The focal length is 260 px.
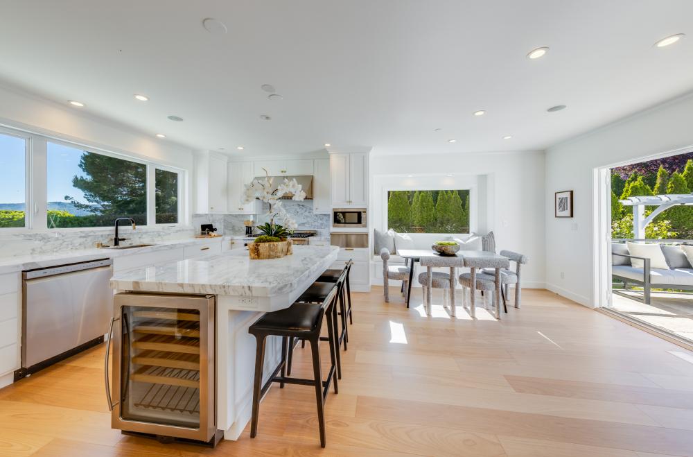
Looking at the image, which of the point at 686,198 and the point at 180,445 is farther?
the point at 686,198

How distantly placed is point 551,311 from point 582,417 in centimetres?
235

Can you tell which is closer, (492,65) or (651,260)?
(492,65)

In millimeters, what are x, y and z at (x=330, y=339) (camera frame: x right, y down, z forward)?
(-104, 707, 1666)

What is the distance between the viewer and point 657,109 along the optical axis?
2.80m

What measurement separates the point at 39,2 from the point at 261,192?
155 cm

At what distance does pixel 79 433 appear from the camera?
151 cm

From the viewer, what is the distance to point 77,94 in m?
2.53

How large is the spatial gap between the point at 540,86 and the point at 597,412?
101 inches

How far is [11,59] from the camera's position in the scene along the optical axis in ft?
6.46

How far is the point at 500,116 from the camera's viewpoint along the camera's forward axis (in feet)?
10.1

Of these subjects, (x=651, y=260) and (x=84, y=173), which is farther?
(x=651, y=260)

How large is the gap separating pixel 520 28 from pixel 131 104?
3.54 m

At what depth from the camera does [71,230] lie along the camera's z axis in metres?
2.96

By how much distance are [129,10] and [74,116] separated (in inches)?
88.7

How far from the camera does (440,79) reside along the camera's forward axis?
2.26 m

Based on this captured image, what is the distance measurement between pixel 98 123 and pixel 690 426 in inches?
230

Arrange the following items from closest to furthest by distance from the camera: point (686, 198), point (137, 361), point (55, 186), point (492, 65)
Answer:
point (137, 361) → point (492, 65) → point (55, 186) → point (686, 198)

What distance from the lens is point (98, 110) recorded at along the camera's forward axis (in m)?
2.91

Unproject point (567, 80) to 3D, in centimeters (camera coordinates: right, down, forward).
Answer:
(190, -128, 225)

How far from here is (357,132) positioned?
12.0ft

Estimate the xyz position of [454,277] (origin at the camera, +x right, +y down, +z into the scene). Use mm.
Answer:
(1435, 651, 3457)

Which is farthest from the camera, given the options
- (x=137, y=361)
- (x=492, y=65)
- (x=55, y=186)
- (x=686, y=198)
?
(x=686, y=198)
